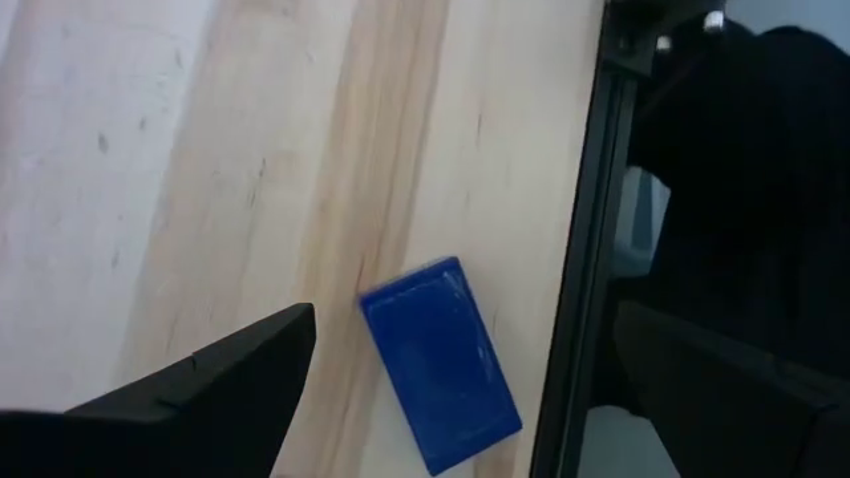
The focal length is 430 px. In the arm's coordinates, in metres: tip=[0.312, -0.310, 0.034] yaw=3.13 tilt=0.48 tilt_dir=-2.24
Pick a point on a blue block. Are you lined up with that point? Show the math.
Blue block: at (420, 311)
Spot straight below the gripper: (434, 305)
Offset right in the picture ≈ -0.005 m
Offset up in the picture ≈ -0.002 m
Picture right, in the arm's axes = (cos(yaw), sin(yaw)) = (cos(3.13), sin(3.13)) = (-1.000, 0.012)
Picture up, in the arm's axes = (-sin(yaw), cos(yaw)) = (-0.012, -1.000)
Move = offset right * picture right + offset up * picture up = -0.005 * (-1.000, 0.012) + (-0.002) * (-0.012, -1.000) = (0.005, 0.002) m
Target = tip + move = (0.312, -0.310) + (0.005, 0.002) = (0.317, -0.308) m
Distance to move = sqrt(0.005^2 + 0.002^2) = 0.005 m
Lined up (within 0.02 m)? 0.005 < 0.02, so yes
